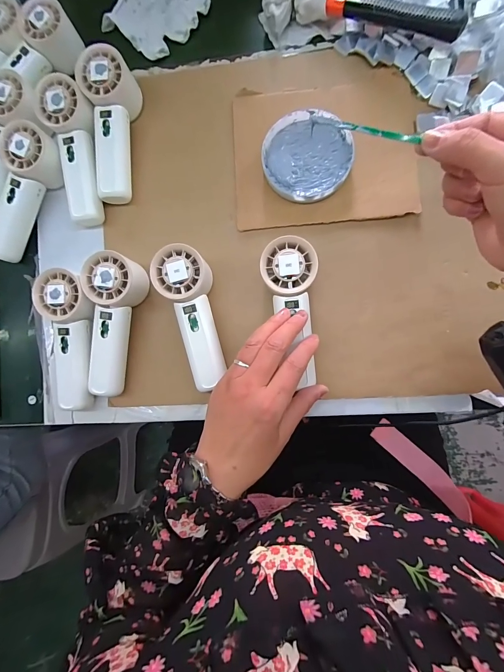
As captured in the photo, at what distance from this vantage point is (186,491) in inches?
10.57

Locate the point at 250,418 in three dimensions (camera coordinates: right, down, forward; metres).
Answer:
(-0.001, 0.070, 0.262)

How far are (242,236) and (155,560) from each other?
1.119 feet

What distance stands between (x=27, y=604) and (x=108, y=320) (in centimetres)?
170.2

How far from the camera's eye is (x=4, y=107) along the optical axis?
0.356 m

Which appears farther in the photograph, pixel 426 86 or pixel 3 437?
pixel 3 437

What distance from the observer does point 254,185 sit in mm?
369

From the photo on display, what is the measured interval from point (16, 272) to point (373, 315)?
1.461 ft

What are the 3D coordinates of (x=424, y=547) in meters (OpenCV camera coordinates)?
(0.118, 0.145, 0.212)

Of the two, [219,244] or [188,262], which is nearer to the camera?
[188,262]

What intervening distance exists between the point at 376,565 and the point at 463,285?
11.47 inches

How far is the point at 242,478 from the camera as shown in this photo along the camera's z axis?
271 mm

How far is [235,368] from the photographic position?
0.287 metres

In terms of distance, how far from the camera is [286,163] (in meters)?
0.364

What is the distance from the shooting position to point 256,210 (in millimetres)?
369

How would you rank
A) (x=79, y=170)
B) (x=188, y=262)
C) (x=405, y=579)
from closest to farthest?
(x=405, y=579)
(x=188, y=262)
(x=79, y=170)

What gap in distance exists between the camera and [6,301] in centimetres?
40.6

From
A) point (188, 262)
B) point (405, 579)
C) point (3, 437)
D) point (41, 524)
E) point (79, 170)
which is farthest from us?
point (41, 524)

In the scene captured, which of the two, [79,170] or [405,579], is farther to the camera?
[79,170]

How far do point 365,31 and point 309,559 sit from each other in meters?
0.542

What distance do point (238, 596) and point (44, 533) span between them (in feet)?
2.379

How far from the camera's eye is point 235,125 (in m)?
0.373

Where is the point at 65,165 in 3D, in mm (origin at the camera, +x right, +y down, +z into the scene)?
(-217, -199, 362)
